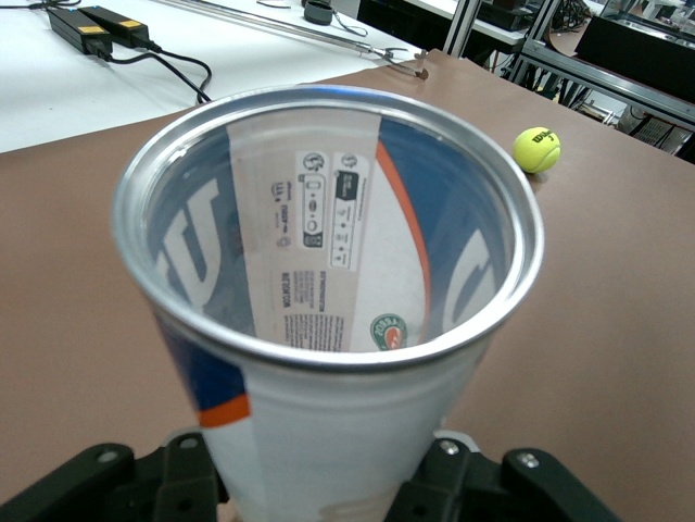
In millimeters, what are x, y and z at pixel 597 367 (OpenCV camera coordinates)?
(227, 93, 384)

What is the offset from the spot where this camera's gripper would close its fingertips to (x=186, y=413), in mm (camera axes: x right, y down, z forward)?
(-96, 33, 106)

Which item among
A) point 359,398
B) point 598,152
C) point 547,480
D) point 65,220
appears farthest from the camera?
point 598,152

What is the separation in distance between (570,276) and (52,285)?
19.93 inches

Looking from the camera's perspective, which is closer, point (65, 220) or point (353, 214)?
point (353, 214)

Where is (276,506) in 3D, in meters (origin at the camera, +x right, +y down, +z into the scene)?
(-0.020, 0.063, 0.110)

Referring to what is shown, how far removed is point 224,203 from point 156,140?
0.029m

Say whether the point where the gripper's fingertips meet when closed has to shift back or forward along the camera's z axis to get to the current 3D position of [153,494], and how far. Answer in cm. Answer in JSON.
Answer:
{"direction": "back", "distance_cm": 6.2}

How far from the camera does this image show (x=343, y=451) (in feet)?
0.287

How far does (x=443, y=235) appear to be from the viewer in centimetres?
13.1

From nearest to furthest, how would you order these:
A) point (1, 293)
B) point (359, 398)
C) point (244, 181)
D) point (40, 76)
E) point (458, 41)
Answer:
point (359, 398)
point (244, 181)
point (1, 293)
point (40, 76)
point (458, 41)

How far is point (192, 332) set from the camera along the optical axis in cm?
7.1

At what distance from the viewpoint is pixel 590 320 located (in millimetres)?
430

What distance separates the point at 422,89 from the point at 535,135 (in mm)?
295

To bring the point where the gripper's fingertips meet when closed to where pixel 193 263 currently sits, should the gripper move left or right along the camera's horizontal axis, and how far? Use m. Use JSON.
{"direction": "left", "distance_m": 0.034}

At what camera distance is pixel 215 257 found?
13.0cm

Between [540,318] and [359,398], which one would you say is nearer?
[359,398]

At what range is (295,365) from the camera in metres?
0.069

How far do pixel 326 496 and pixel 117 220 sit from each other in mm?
79

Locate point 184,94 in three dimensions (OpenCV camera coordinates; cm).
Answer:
(-24.4, -25.1, 61.2)

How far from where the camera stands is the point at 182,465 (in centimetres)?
10.5

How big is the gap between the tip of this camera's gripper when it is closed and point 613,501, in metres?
0.252

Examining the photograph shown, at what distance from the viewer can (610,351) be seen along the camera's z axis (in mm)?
402

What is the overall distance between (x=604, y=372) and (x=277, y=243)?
362 mm

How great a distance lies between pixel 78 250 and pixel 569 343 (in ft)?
1.465

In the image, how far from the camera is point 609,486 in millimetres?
298

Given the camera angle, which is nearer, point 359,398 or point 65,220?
point 359,398
